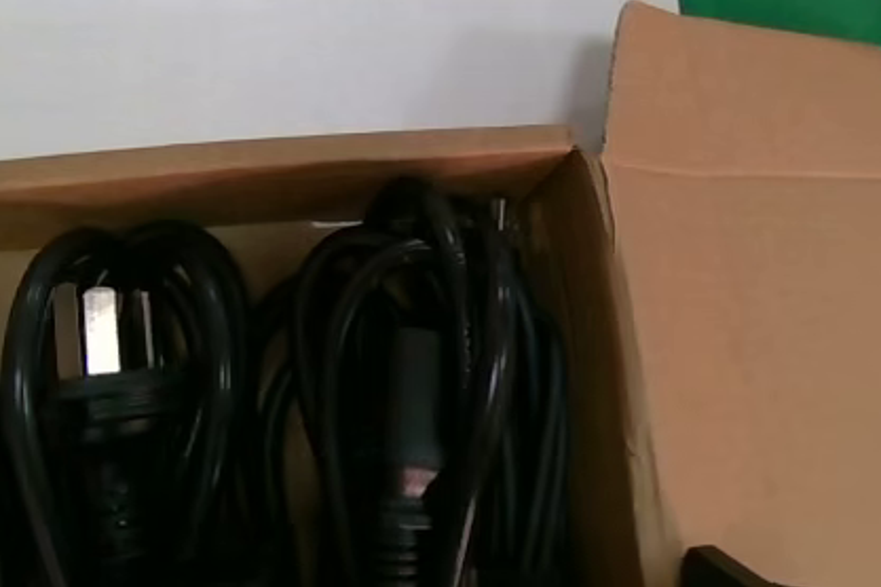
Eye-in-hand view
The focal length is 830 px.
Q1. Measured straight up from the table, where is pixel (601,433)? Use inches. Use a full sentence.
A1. Pixel (601,433) is 1.8 inches above the table.

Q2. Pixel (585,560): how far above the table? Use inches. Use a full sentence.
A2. Measured up from the table, pixel (585,560) is at 1.3 inches.

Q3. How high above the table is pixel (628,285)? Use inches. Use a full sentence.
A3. Measured up from the table, pixel (628,285) is at 2.2 inches.

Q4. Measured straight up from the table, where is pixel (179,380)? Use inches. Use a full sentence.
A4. Measured up from the table, pixel (179,380) is at 1.5 inches.

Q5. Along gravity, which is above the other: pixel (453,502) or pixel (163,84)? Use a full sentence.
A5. The one that's higher is pixel (453,502).

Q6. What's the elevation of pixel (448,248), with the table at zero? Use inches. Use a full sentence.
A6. Relative to the table, the height of pixel (448,248) is 2.2 inches.

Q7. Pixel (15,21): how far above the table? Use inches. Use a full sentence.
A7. Measured up from the table, pixel (15,21) is at 0.0 inches.

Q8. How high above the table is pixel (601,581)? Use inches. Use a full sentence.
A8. Pixel (601,581) is 1.6 inches above the table.

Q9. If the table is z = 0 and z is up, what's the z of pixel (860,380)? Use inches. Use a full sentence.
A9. Relative to the table, the height of pixel (860,380) is 1.1 inches.

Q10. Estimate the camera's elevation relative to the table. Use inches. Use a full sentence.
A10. The lens's height over the table is 9.1 inches.

